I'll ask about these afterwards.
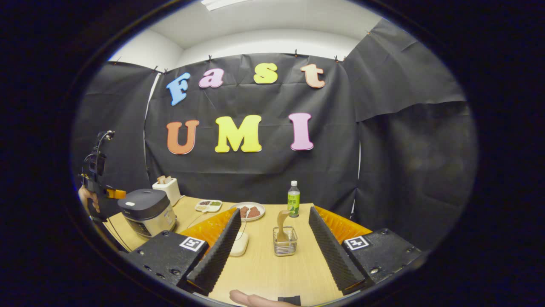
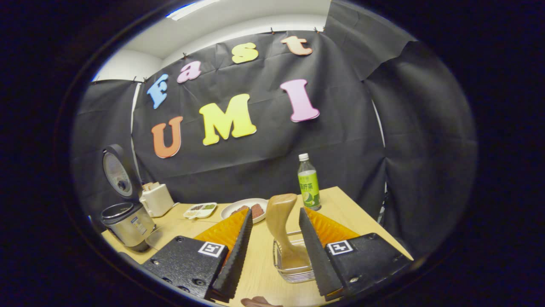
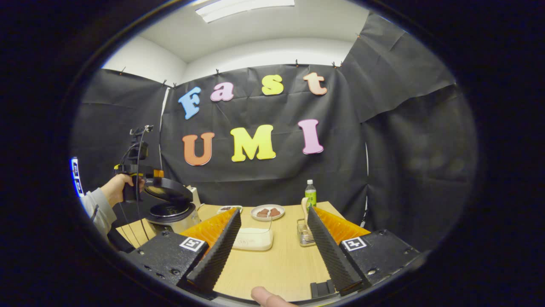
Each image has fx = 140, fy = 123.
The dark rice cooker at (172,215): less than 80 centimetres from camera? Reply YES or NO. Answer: YES
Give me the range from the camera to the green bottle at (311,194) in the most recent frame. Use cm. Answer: Estimated at 69.4 centimetres.
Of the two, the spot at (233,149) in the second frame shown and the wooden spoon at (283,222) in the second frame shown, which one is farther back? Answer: The spot at (233,149) in the second frame shown is further.
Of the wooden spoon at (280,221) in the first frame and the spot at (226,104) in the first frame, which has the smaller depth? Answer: Should be the wooden spoon at (280,221) in the first frame.
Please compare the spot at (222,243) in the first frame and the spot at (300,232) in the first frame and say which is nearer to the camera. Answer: The spot at (222,243) in the first frame is nearer.
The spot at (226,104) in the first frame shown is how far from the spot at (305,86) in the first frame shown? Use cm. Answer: It's about 63.2 centimetres.
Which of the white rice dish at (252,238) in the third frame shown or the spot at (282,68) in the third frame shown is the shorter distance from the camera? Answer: The white rice dish at (252,238) in the third frame shown is closer to the camera.
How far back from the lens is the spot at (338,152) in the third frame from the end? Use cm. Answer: Looks like 92.9 centimetres.
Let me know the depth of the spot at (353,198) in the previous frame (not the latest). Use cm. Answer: The camera is 70.1 centimetres from the spot at (353,198) in the previous frame (not the latest).
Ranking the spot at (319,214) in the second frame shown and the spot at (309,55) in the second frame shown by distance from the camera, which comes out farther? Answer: The spot at (309,55) in the second frame shown, I'd say.
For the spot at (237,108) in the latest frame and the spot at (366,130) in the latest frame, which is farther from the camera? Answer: The spot at (237,108) in the latest frame is further.
